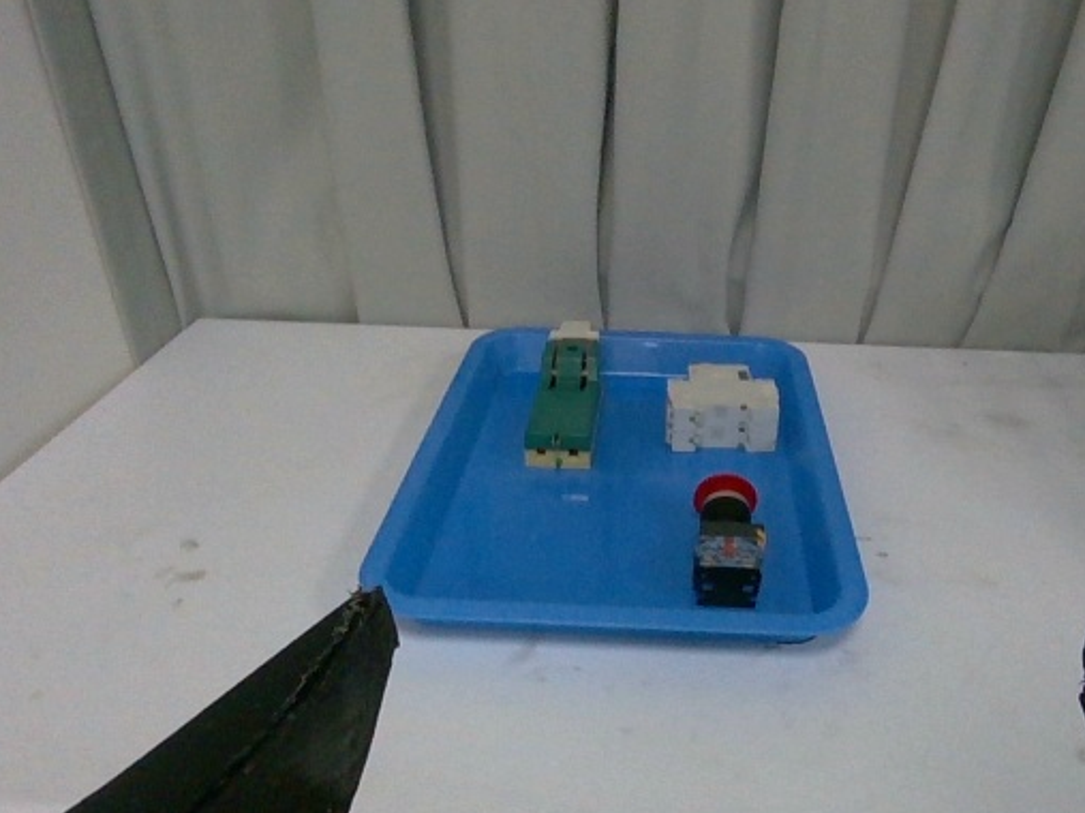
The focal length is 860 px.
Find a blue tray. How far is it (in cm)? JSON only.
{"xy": [488, 542], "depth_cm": 51.4}
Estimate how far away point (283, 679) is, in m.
0.080
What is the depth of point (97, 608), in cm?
45.9
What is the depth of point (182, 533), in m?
0.515
